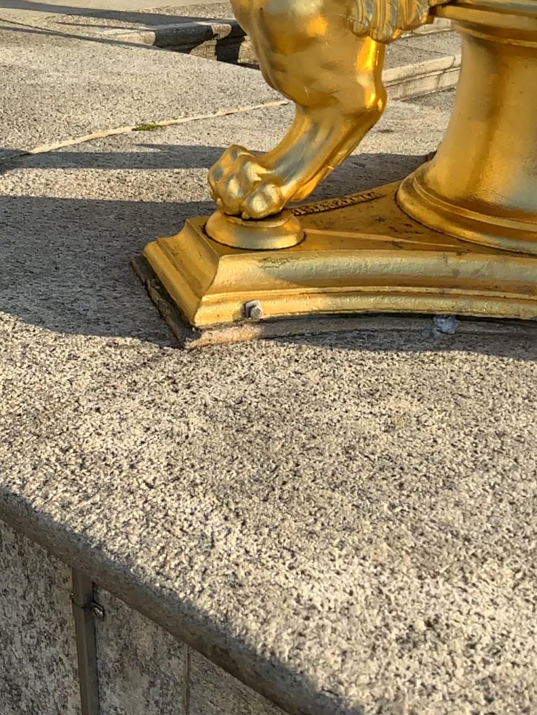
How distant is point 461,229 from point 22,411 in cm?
52

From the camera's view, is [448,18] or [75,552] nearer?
[75,552]

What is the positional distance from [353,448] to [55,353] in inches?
12.1

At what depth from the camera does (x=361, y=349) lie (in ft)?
2.90

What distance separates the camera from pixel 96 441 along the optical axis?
2.38 ft

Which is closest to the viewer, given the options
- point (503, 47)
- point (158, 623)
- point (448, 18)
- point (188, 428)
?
point (158, 623)

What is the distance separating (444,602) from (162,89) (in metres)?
1.47

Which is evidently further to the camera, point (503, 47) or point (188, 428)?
point (503, 47)

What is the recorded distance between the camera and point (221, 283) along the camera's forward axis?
0.90 meters

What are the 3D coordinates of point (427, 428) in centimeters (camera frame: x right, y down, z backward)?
(14, 6, -76)

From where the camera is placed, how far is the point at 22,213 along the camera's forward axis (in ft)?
3.81

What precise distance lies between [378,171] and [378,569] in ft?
3.23

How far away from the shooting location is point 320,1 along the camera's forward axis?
0.82m

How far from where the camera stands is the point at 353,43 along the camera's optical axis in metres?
0.84

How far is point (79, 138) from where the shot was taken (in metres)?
1.46

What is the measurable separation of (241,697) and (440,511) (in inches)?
10.8

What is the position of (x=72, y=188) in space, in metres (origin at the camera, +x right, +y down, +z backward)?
(-0.27, -0.24, -1.25)

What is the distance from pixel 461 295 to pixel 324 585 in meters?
0.44

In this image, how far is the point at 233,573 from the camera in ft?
1.96

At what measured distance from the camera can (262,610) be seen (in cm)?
57

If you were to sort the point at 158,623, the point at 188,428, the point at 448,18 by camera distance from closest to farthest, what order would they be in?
the point at 158,623 → the point at 188,428 → the point at 448,18

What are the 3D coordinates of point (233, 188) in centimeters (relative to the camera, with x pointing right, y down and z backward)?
(-4, -17, -92)

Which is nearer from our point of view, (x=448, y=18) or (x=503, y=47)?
(x=448, y=18)
